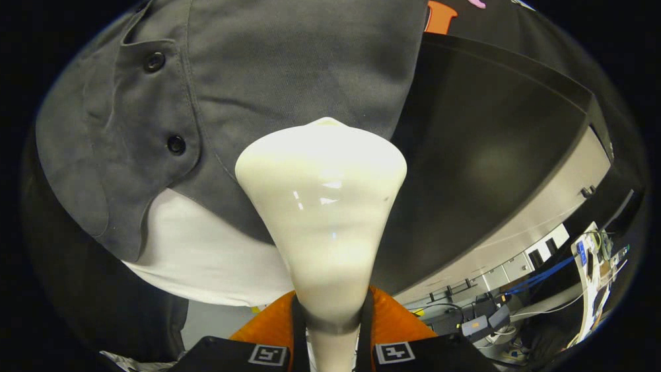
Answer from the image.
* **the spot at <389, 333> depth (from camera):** 7.7 cm.
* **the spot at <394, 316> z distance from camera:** 9.3 cm.
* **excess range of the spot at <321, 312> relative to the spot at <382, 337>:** 2.9 cm.
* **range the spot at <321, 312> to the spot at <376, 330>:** 3.6 cm.
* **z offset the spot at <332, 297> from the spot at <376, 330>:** 2.4 cm.
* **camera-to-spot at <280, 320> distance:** 9.2 cm.
